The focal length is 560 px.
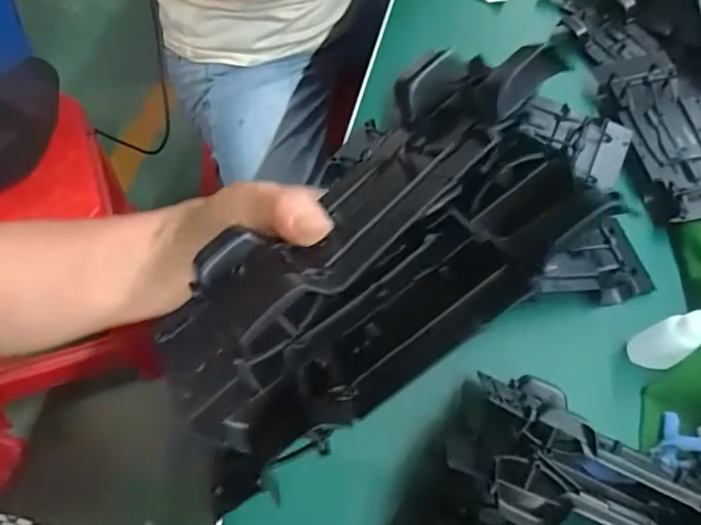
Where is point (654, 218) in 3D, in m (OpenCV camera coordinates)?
(0.267, -0.039, 0.491)

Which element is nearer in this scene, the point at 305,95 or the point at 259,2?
the point at 259,2

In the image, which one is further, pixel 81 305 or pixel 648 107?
pixel 648 107

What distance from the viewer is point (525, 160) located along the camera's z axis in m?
0.216

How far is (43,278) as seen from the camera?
1.061 feet

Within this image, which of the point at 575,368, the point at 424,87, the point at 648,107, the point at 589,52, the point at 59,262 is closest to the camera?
the point at 424,87

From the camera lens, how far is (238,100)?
2.339 ft

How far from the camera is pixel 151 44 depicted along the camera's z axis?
1.362 m

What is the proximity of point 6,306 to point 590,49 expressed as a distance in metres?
0.585

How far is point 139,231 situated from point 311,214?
142mm

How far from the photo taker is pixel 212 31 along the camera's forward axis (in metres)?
0.714

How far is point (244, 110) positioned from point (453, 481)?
519 millimetres

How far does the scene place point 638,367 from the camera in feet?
1.392

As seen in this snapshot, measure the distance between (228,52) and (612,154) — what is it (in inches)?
19.50

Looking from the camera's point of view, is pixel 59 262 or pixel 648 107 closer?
pixel 59 262

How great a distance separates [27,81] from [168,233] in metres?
0.569

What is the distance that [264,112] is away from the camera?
72.3 cm

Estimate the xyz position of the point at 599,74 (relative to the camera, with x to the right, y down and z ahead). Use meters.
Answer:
(0.258, -0.196, 0.570)

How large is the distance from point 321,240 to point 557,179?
9.5 centimetres

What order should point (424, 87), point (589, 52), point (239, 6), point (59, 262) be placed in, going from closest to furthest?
point (424, 87)
point (59, 262)
point (589, 52)
point (239, 6)

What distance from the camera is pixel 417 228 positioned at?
22.0 cm

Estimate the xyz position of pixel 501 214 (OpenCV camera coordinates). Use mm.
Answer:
(59, -19, 219)

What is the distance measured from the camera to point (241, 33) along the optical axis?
713 millimetres
